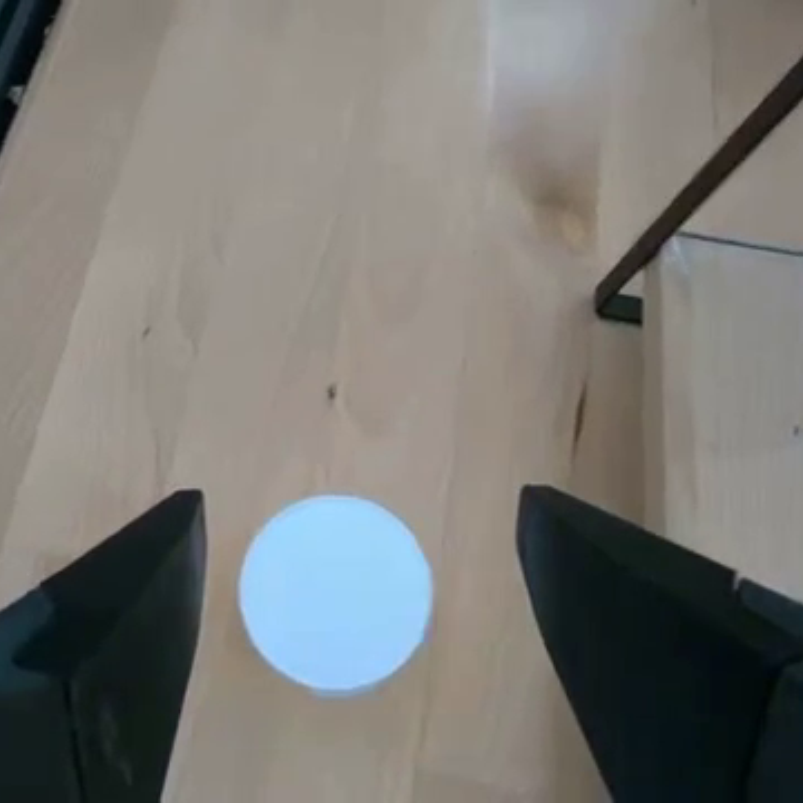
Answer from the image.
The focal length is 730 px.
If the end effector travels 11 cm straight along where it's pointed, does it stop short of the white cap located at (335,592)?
No.

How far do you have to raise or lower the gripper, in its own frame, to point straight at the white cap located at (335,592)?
Down: 4.7 cm.

